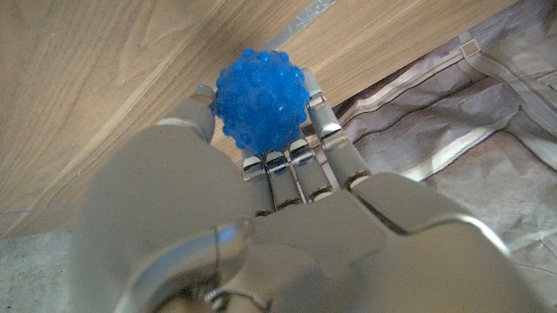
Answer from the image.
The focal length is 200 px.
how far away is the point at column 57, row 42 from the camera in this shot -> Approx. 6.1 in
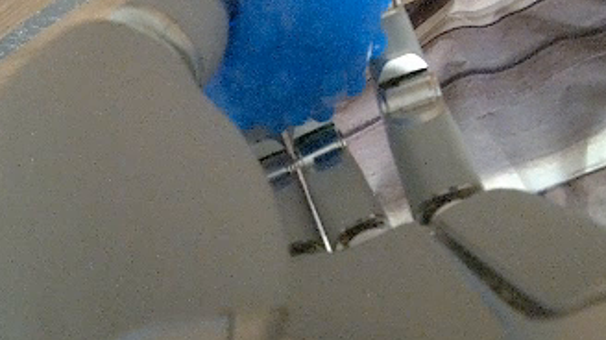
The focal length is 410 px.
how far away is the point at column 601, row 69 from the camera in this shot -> Approx. 15.8 in
